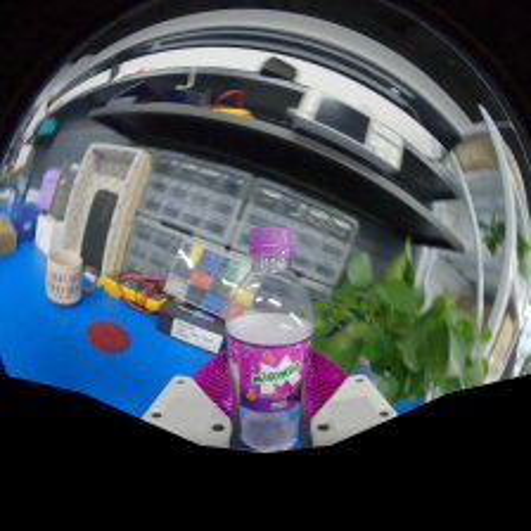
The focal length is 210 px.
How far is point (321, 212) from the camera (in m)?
0.47
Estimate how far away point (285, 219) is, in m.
0.48
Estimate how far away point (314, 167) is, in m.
0.41
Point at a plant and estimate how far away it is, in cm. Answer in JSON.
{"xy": [413, 352], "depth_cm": 19.1}
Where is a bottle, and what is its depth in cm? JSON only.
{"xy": [269, 340], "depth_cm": 9.6}
